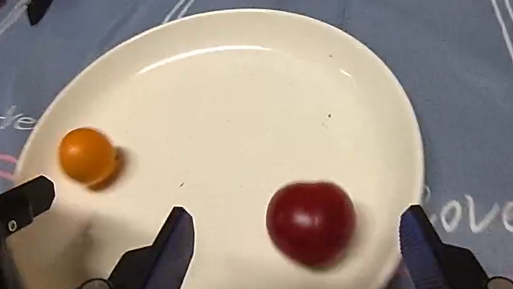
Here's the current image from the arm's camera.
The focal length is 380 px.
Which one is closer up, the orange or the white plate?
the orange
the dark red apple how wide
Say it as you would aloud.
four centimetres
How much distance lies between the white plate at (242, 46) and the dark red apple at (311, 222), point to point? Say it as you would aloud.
sixteen centimetres
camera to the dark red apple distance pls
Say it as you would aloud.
sixteen centimetres
